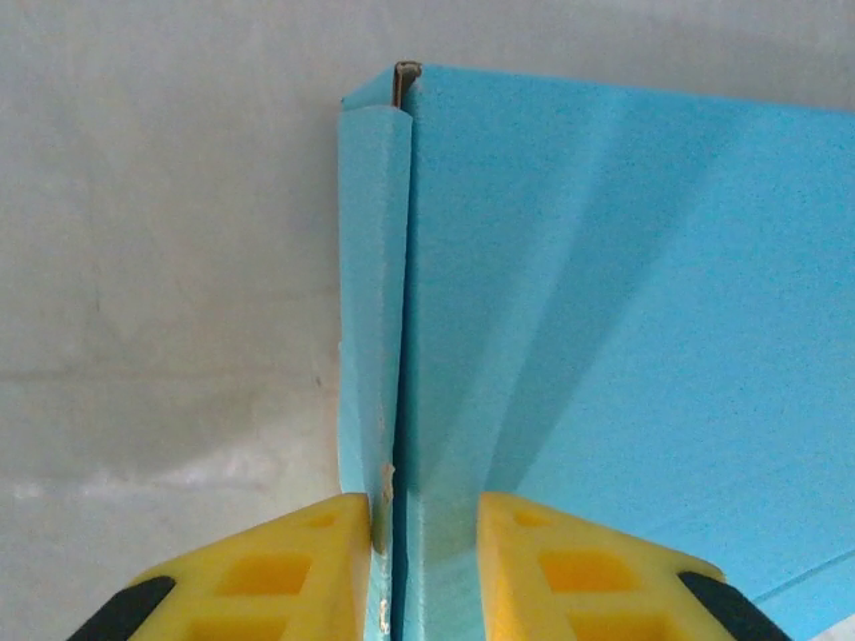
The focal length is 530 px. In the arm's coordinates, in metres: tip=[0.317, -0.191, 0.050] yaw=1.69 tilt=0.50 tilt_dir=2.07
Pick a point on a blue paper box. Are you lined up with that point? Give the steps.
Blue paper box: pixel (601, 277)
Where the gripper would land: (424, 520)
Error right in the image ~ 0.040 m
Error up in the image ~ 0.040 m
Image right, in the arm's axes = (cos(yaw), sin(yaw)) = (cos(1.69), sin(1.69)) = (-0.119, 0.993)
Image up, in the arm's axes = (-sin(yaw), cos(yaw)) = (-0.993, -0.119)
Move = error right * image right + error up * image up = 0.040 * (-0.119, 0.993) + 0.040 * (-0.993, -0.119) = (-0.044, 0.035) m
Goal = tip + move = (0.317, -0.191) + (-0.044, 0.035) = (0.273, -0.156) m
Length of the move = sqrt((-0.044)**2 + 0.035**2) = 0.056 m
Lined up (within 0.02 m)? 0.056 >= 0.02, so no
